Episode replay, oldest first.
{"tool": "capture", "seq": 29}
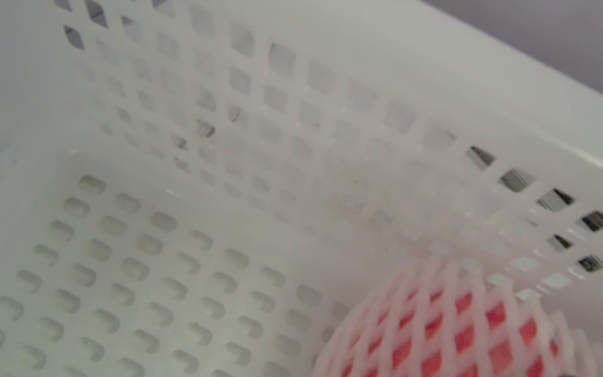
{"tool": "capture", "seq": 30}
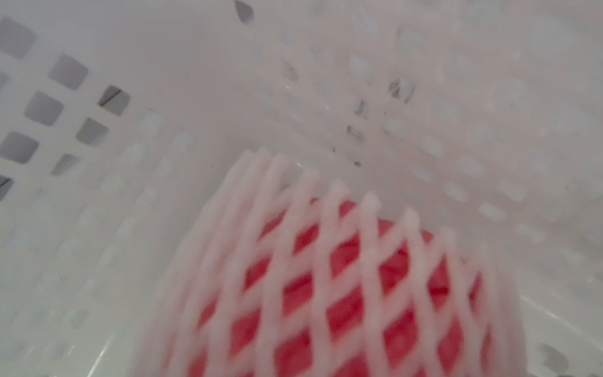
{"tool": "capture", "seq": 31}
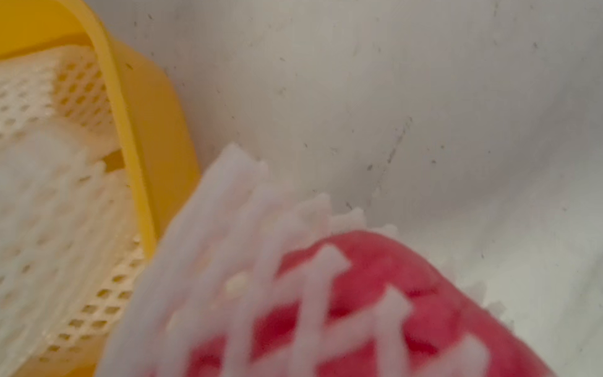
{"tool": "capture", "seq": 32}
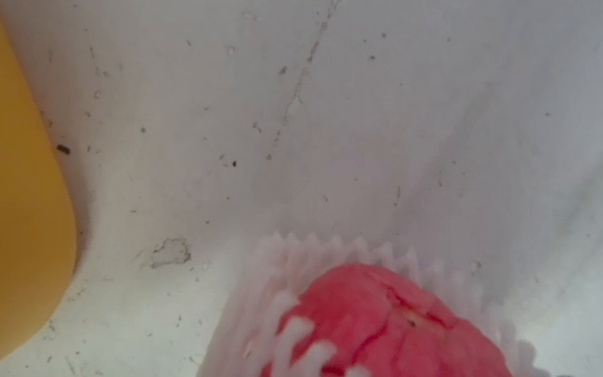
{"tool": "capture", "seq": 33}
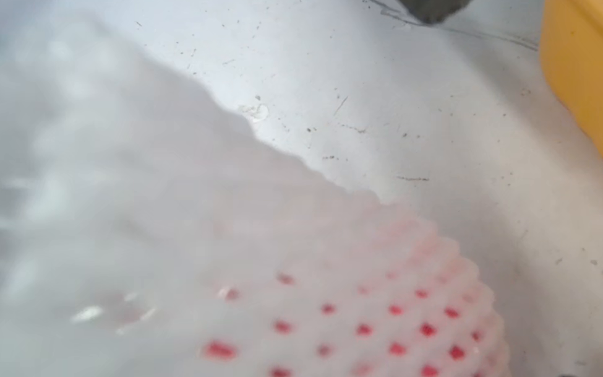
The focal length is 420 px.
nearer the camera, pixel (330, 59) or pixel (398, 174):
Pixel (398, 174).
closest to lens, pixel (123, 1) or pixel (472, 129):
Pixel (472, 129).
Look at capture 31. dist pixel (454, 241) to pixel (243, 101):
12.0cm.
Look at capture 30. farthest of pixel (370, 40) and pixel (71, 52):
Pixel (71, 52).
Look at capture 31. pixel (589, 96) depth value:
16.6cm.
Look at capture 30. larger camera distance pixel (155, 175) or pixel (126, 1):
Pixel (155, 175).
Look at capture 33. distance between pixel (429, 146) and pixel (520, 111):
4.4cm.
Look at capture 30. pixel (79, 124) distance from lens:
11.9cm.
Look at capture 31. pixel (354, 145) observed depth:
19.6cm.
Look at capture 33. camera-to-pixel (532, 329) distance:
13.5cm.
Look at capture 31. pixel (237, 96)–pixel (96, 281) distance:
10.0cm.
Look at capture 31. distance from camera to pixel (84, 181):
16.0cm.
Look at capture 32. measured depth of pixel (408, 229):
13.5cm.
